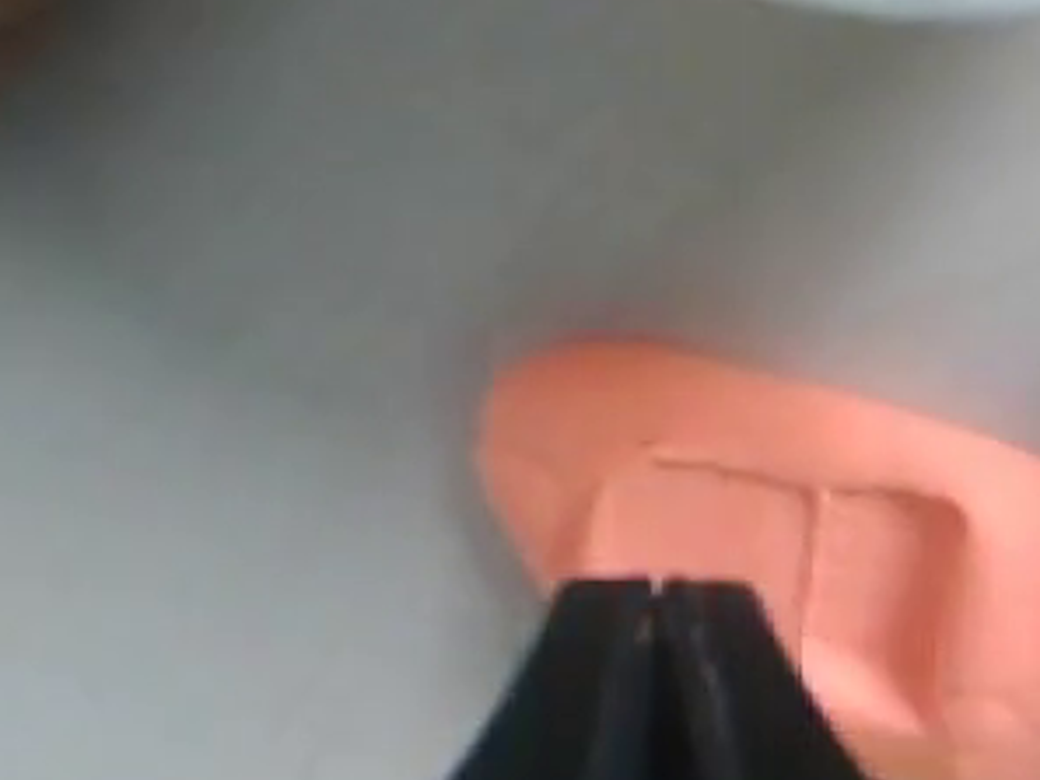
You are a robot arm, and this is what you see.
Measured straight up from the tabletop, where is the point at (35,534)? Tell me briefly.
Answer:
Its height is 0.000 metres.
